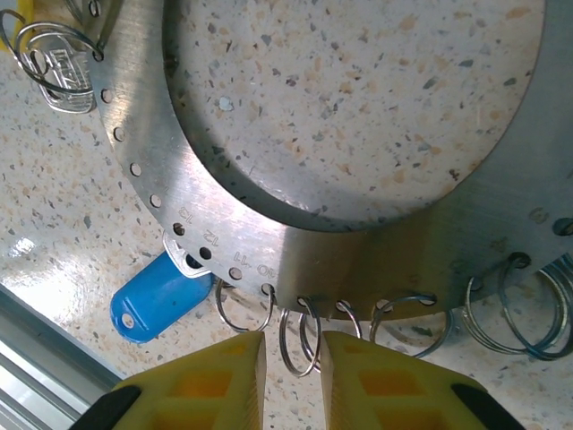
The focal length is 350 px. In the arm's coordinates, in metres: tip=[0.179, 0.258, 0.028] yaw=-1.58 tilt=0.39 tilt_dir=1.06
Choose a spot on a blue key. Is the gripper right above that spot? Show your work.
Blue key: pixel (162, 300)
Going straight down, the gripper lands at: (308, 321)
Error right in the picture ≈ -0.052 m
Error up in the picture ≈ -0.001 m
Picture right, in the arm's axes = (cos(yaw), sin(yaw)) = (cos(-1.58), sin(-1.58)) = (-0.009, -1.000)
Picture up, in the arm's axes = (-sin(yaw), cos(yaw)) = (1.000, -0.009)
Move = error right * picture right + error up * picture up = -0.052 * (-0.009, -1.000) + (-0.001) * (1.000, -0.009) = (-0.001, 0.052) m
Goal = tip + move = (0.179, 0.258) + (-0.001, 0.052) = (0.178, 0.310) m
Distance to move = sqrt((-0.001)^2 + 0.052^2) = 0.052 m
Lined up (within 0.02 m)? 0.052 >= 0.02, so no
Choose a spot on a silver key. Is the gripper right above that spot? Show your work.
Silver key: pixel (64, 76)
Going straight down, the gripper lands at: (308, 321)
Error right in the picture ≈ -0.087 m
Error up in the picture ≈ 0.074 m
Picture right, in the arm's axes = (cos(yaw), sin(yaw)) = (cos(-1.58), sin(-1.58)) = (-0.009, -1.000)
Picture up, in the arm's axes = (-sin(yaw), cos(yaw)) = (1.000, -0.009)
Move = error right * picture right + error up * picture up = -0.087 * (-0.009, -1.000) + 0.074 * (1.000, -0.009) = (0.075, 0.086) m
Goal = tip + move = (0.179, 0.258) + (0.075, 0.086) = (0.254, 0.344) m
Distance to move = sqrt(0.075^2 + 0.086^2) = 0.114 m
Lined up (within 0.02 m)? 0.114 >= 0.02, so no
